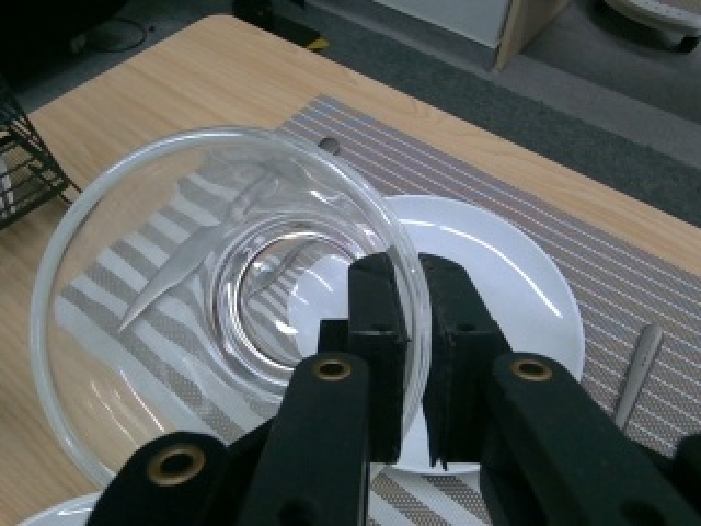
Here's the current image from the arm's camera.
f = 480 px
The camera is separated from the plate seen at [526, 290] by 13 inches.
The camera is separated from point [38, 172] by 15 inches.
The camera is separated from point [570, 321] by 12 inches.
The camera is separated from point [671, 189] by 47 inches.
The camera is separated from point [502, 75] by 57 inches.
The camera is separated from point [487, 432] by 3 inches.
